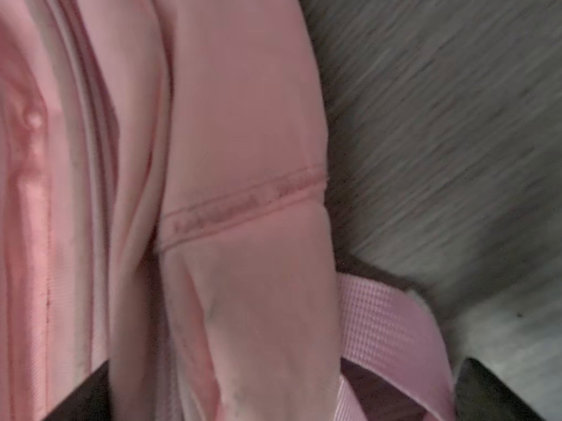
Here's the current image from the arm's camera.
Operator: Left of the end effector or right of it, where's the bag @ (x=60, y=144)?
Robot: Left.
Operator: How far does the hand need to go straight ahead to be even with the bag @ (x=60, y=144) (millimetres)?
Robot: 31 millimetres.
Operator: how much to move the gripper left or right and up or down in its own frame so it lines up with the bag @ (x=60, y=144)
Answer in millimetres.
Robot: Left: 63 millimetres, up: 47 millimetres.
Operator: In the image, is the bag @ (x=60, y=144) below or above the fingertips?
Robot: Above.
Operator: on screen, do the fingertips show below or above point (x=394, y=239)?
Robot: Below.
